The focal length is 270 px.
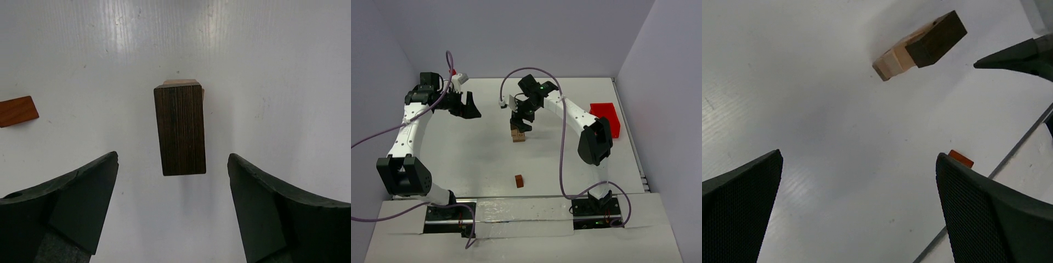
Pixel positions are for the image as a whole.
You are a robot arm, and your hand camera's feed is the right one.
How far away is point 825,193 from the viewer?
1.212ft

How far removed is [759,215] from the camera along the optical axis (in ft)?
0.39

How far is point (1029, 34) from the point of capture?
1.742ft

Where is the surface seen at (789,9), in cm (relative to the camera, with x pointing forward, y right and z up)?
(33.6, -11.4, 15.9)

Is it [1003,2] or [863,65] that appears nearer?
[863,65]

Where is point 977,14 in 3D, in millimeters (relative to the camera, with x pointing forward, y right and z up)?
(472, 177, 209)

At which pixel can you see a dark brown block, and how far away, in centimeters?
(937,38), 28.0 centimeters

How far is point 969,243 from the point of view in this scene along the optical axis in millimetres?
99

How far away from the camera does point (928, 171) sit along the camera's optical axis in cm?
44.3

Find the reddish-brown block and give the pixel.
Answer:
(961,158)

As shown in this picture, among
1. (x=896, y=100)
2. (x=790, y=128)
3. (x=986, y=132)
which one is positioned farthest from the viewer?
(x=986, y=132)

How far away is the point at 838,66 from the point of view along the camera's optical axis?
368 mm

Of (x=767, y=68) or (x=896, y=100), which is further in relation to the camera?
(x=896, y=100)

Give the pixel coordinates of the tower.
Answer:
(920, 46)

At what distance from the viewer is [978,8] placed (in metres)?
0.47

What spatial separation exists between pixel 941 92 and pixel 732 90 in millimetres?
310

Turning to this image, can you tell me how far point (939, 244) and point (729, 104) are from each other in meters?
0.39

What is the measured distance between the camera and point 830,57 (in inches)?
14.27

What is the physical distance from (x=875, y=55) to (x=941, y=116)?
151mm

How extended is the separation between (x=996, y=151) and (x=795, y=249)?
0.39m
